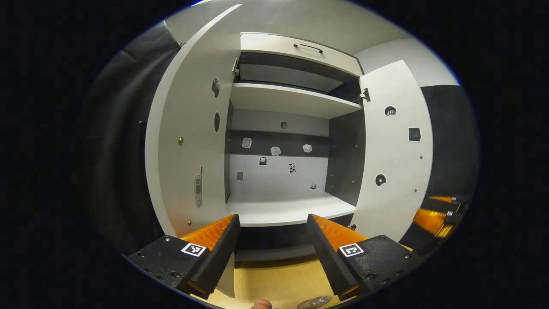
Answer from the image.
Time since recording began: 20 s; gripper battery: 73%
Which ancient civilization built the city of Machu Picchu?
The Inca

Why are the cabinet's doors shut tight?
They aren't shut; the cabinet's doors are standing open.

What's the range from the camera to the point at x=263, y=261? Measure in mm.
371 mm

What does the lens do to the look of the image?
Fisheye distortion with dark corners

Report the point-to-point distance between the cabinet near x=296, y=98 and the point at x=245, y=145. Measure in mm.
335 mm

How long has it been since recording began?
It has been 20 seconds since recording began.

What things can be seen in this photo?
An open white cabinet with shelves, stickers on its surfaces, a drawer with a handle, and two gripper jaws with square markers.

